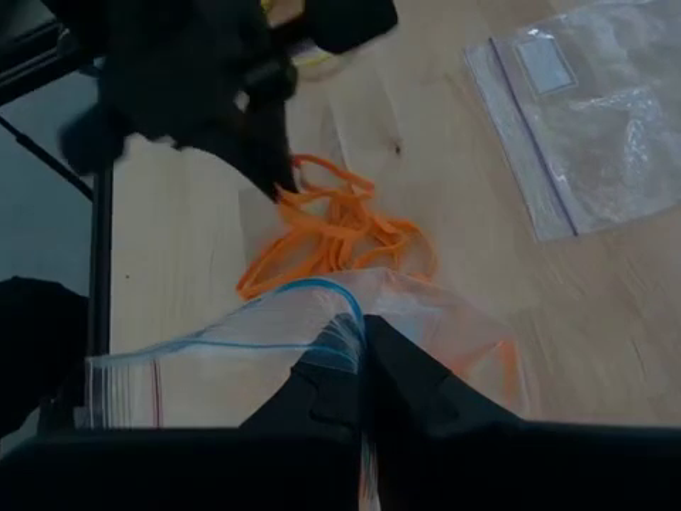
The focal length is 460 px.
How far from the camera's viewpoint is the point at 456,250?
28.9cm

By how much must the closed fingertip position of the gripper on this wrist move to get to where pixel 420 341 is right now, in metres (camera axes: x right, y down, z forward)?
(0.044, 0.031, 0.163)

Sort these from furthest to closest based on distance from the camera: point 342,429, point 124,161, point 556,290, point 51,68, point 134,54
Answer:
point 51,68 > point 124,161 > point 556,290 > point 134,54 > point 342,429

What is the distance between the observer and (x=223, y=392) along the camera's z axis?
0.29 m

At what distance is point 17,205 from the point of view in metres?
1.55

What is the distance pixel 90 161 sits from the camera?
243 mm

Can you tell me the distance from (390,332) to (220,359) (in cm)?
23.6

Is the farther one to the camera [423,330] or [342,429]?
[423,330]

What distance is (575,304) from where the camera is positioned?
25.9 cm

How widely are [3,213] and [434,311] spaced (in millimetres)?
1814

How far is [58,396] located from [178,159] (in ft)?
0.68

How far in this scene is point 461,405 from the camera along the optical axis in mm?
63

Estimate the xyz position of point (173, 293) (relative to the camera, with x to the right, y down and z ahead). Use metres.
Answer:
(-0.125, 0.028, 0.333)

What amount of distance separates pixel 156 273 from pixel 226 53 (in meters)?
0.21

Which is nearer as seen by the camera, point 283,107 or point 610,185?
point 283,107

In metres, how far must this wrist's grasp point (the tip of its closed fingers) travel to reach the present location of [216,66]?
0.13

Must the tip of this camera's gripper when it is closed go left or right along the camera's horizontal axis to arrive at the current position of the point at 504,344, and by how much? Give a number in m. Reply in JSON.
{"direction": "right", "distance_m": 0.088}

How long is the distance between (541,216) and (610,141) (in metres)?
0.06

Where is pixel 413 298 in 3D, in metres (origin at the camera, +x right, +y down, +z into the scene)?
(0.044, 0.027, 0.284)

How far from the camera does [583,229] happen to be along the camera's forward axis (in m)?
0.27

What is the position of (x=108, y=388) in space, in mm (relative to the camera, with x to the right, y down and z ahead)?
(-167, 96, 317)

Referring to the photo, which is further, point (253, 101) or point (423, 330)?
point (423, 330)

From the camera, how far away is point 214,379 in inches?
11.73

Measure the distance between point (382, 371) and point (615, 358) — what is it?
219mm

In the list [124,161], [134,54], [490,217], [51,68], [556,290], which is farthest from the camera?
[51,68]

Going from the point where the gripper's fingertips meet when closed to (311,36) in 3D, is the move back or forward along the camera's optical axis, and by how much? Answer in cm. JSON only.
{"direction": "forward", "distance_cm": 10.7}

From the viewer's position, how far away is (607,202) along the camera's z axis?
0.904 feet
